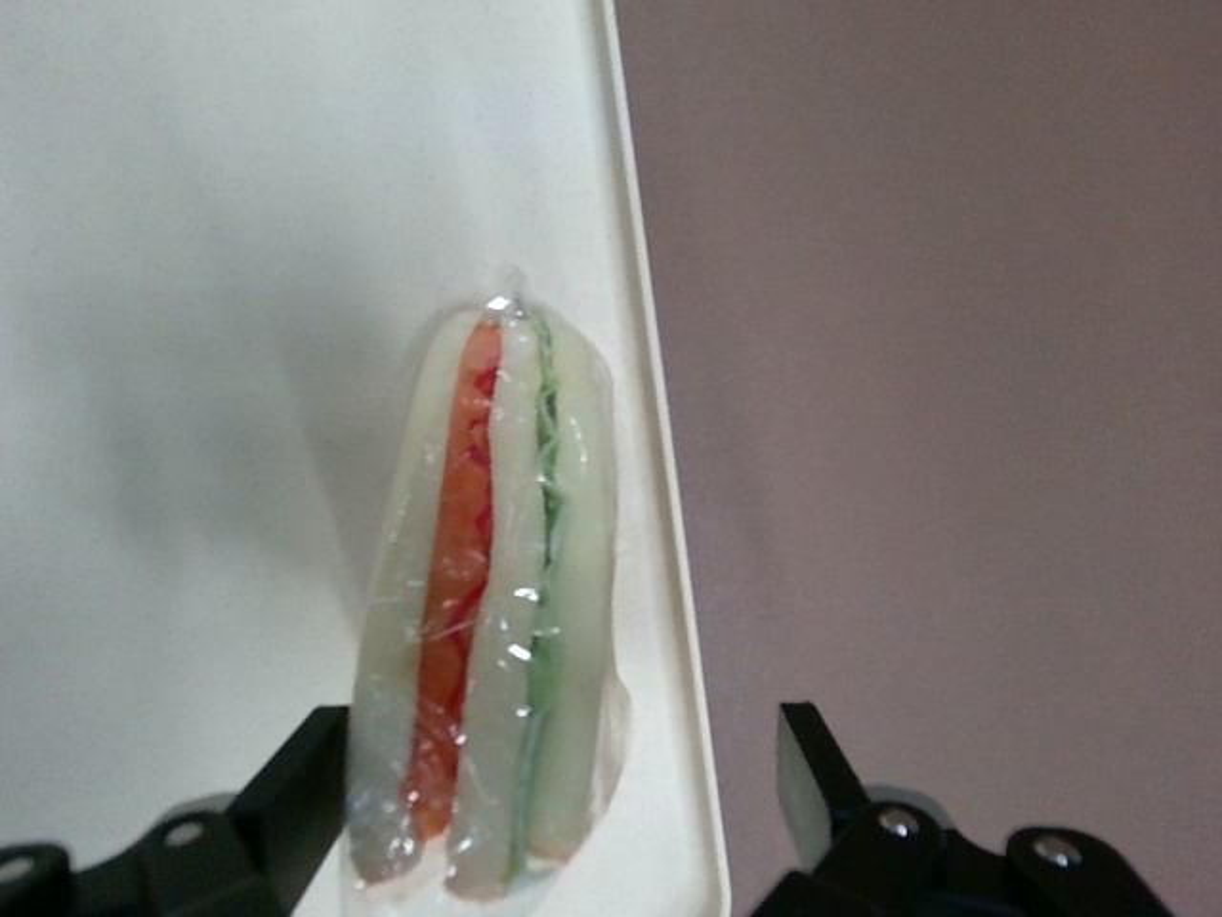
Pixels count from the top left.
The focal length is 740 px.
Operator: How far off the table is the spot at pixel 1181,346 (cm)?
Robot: 0.0 cm
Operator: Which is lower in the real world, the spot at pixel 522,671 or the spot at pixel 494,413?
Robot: the spot at pixel 494,413
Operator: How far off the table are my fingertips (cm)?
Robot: 8.2 cm
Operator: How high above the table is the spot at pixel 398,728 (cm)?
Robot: 9.3 cm
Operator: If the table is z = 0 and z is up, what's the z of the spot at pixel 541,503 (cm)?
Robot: 6.6 cm
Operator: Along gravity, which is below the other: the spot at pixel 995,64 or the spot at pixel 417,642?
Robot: the spot at pixel 995,64
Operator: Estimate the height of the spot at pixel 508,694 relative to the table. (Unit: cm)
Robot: 9.1 cm
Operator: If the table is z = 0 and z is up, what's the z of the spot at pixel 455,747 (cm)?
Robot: 9.3 cm
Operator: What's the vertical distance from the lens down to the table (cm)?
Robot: 23.3 cm
